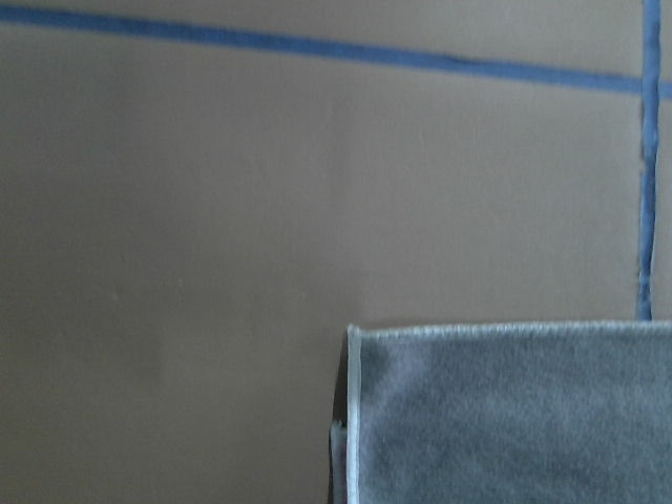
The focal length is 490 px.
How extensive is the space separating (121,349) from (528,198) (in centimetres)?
19.5

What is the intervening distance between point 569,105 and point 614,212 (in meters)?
0.057

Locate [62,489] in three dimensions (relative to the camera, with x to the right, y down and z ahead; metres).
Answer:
(-0.113, 0.097, 0.200)

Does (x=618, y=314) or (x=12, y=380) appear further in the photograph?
(x=618, y=314)

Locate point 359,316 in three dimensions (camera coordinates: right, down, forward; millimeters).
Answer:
(10, 27, 217)

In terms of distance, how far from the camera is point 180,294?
0.211 meters

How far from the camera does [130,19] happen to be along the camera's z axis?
8.71 inches

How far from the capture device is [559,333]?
22.7 cm

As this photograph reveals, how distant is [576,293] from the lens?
0.758 feet

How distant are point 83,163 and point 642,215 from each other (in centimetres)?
26.2

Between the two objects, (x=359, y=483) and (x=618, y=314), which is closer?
(x=359, y=483)

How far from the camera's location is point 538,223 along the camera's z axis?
231 millimetres

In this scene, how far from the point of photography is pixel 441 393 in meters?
0.218

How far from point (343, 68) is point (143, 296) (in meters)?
0.137

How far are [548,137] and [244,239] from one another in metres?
0.153

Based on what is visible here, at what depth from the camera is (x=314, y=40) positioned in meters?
0.228

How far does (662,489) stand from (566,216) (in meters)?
0.136

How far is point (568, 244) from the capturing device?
23.2 centimetres

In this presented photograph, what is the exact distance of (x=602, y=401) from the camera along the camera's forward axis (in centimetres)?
22.8

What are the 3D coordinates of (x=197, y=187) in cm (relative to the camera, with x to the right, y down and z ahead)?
(-6.1, -3.0, 21.6)
